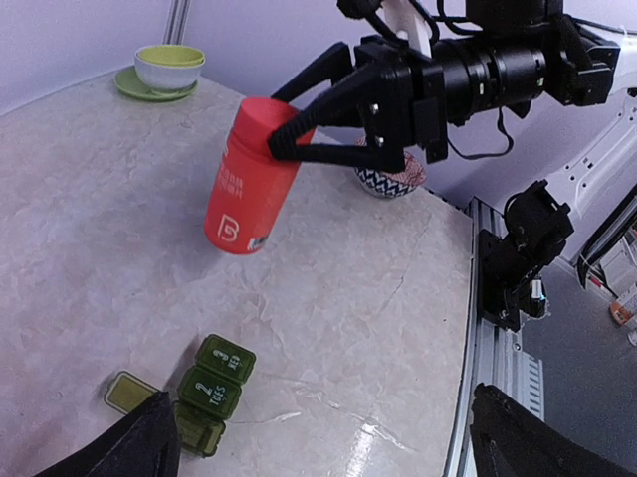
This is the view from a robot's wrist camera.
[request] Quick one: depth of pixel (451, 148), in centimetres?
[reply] 61.5
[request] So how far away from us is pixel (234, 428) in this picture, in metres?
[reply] 0.227
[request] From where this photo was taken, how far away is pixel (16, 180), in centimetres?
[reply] 29.5
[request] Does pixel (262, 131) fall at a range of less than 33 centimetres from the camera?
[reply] Yep
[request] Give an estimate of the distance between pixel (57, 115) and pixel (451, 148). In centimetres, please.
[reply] 67.0
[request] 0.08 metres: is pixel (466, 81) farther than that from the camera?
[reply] Yep
